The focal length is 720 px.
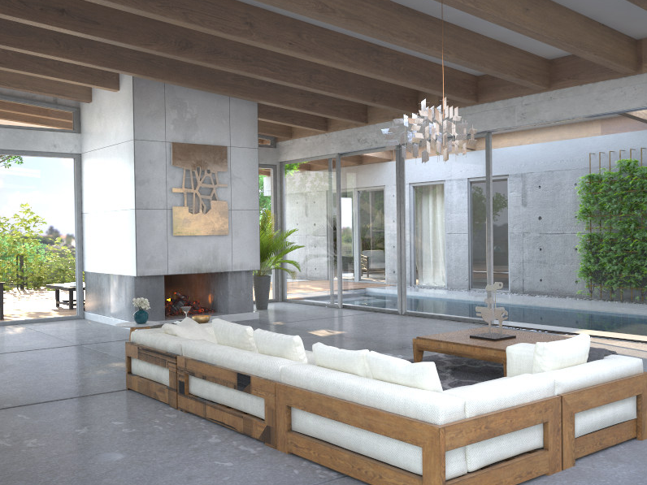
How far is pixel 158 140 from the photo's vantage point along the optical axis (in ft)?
33.9

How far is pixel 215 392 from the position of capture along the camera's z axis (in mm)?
5112

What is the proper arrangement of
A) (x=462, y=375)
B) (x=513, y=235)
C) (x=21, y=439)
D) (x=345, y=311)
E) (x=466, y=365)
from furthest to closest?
(x=513, y=235)
(x=345, y=311)
(x=466, y=365)
(x=462, y=375)
(x=21, y=439)

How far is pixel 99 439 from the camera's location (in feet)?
15.8

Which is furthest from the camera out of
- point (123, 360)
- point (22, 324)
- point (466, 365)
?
point (22, 324)

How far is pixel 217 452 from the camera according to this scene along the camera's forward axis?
445cm

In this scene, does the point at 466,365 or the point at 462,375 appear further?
the point at 466,365

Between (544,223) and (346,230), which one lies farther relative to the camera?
(544,223)

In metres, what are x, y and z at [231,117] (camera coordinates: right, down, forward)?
(-1.41, -1.91, 11.06)

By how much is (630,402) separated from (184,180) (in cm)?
748

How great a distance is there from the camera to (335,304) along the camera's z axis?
12.9 m

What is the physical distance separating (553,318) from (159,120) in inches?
263

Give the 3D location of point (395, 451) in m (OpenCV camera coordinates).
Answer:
(0.37, 1.06, 3.66)

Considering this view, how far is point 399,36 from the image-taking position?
24.7 ft

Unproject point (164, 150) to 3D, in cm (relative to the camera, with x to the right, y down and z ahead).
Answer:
(-228, -132, 1038)

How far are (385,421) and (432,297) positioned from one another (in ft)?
24.7

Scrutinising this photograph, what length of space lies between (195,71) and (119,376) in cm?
479

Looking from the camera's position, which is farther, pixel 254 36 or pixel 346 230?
pixel 346 230

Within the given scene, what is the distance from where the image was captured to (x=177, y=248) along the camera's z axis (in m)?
10.5

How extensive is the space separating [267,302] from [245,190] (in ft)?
7.97

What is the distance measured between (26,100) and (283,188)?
488cm

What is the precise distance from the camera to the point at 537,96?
9301mm

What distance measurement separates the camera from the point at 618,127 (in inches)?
516
